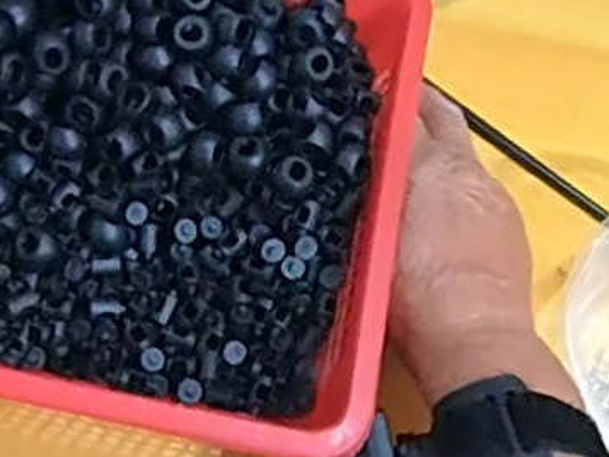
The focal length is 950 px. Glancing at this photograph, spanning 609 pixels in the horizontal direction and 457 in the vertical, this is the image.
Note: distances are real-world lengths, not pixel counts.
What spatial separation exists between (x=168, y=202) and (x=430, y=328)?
0.12 meters

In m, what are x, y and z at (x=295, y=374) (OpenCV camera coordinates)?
(-0.004, 0.057, 0.374)

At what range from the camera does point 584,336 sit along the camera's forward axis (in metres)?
0.43

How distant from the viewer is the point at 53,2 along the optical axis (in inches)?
15.57

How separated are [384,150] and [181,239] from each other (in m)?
0.09

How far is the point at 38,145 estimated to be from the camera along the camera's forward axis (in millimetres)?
394

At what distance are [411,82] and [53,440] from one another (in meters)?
0.21

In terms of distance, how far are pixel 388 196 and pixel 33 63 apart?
0.502ft

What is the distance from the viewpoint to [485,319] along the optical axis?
35.1cm

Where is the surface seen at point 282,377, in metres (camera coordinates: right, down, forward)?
(-0.009, 0.058, 0.374)

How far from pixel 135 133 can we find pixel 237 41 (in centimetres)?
5.7

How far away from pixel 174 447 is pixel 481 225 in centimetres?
15.5

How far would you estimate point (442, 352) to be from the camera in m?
0.34

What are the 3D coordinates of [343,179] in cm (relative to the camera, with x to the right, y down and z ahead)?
(1.5, -2.0, 39.3)

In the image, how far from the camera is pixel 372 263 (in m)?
0.36

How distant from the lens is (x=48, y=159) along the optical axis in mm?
392

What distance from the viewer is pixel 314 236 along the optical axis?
383mm

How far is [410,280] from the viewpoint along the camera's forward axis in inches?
14.34
